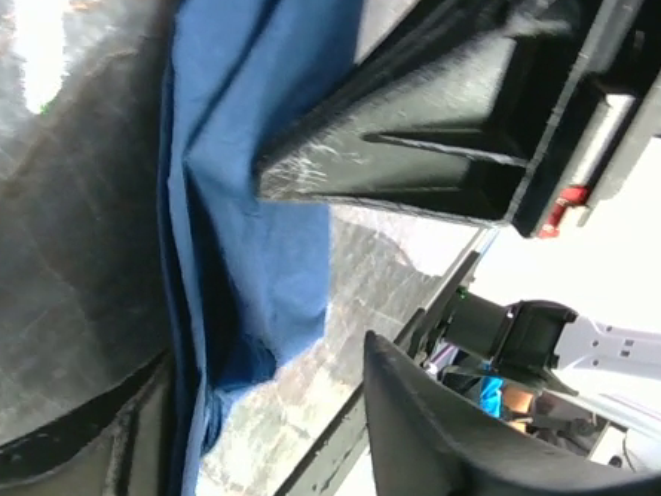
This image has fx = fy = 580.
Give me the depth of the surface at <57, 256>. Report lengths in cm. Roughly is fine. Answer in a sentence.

From the lens, the surface at <57, 256> is about 12 cm away.

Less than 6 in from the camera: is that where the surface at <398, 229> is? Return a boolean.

false

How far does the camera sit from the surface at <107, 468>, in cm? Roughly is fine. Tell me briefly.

The surface at <107, 468> sits 7 cm from the camera.

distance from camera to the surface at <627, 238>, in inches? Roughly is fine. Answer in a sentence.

From where the picture was taken, the surface at <627, 238> is about 33 in away.

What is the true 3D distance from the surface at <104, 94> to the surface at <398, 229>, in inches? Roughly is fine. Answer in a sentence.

The segment joining the surface at <104, 94> and the surface at <398, 229> has a length of 11 in.

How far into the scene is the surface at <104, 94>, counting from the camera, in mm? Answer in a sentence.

From the viewpoint of this photo, the surface at <104, 94> is 120 mm away.

